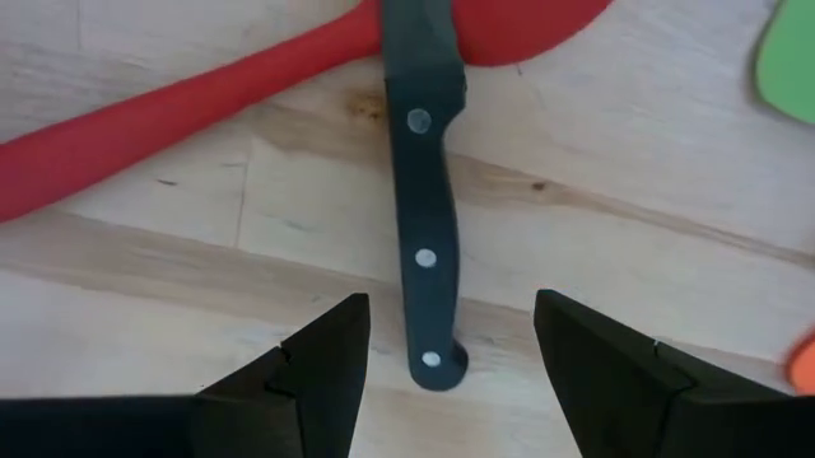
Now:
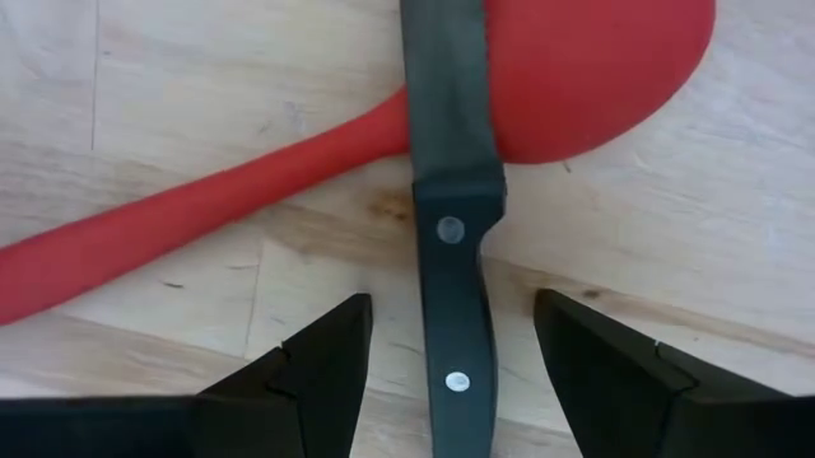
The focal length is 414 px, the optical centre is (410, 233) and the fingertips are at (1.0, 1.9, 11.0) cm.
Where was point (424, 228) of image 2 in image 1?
[396, 120]
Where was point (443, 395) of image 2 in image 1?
[415, 279]
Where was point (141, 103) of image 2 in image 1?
[127, 4]
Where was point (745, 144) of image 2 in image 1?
[668, 50]
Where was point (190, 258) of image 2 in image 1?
[183, 157]
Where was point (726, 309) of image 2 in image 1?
[646, 198]
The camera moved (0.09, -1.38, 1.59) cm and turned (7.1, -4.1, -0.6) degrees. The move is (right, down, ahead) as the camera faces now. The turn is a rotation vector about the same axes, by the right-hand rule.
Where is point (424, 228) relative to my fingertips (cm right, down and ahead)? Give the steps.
Same point in image 1: (396, 120)
Lens distortion: small
With the camera's turn undone = (396, 120) rotated by (-7.1, 4.1, 0.6) degrees = (427, 174)
Shift in y = 174 - 228 = -54 px
Pixels from centre = 174 - 233 = -59 px
Depth = (focal length * move down - pixels from centre * move ahead) / shift = (414 * (-1.38) - (-59) * 1.59) / (-54) = (-571.32 - (-93.81)) / (-54) = -477.51 / (-54) = 8.8 cm
Right of the camera = (x - centre x) * depth / focal length = (424 - 410) * 8.8 / 414 = 0.3 cm
Down from the camera = (y - centre y) * depth / focal length = (228 - 233) * 8.8 / 414 = -0.1 cm
Offset = (right, down, depth) - fingertips = (0.3, -0.1, 8.8) - (1.0, 1.9, 11.0) = (-0.7, -2.0, -2.2) cm
Is that point where the fingertips would close? no
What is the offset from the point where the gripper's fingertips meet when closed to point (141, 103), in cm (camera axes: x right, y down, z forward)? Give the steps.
Same point in image 1: (127, 4)
Lens distortion: small
With the camera's turn undone = (127, 4) rotated by (-7.1, 4.1, 0.6) degrees = (185, 73)
Shift in x = 185 - 141 = 44 px
Pixels from centre = 185 - 410 = -225 px
Depth = (focal length * move right - pixels from centre * move ahead) / shift = (414 * 0.09 - (-225) * 1.59) / 44 = (37.26 - (-357.75)) / 44 = 395.01 / 44 = 9.0 cm
Right of the camera = (x - centre x) * depth / focal length = (141 - 410) * 9.0 / 414 = -5.8 cm
Down from the camera = (y - centre y) * depth / focal length = (103 - 233) * 9.0 / 414 = -2.8 cm
Offset = (right, down, depth) - fingertips = (-5.8, -2.8, 9.0) - (1.0, 1.9, 11.0) = (-6.8, -4.7, -2.0) cm
Is that point where the fingertips would close? no
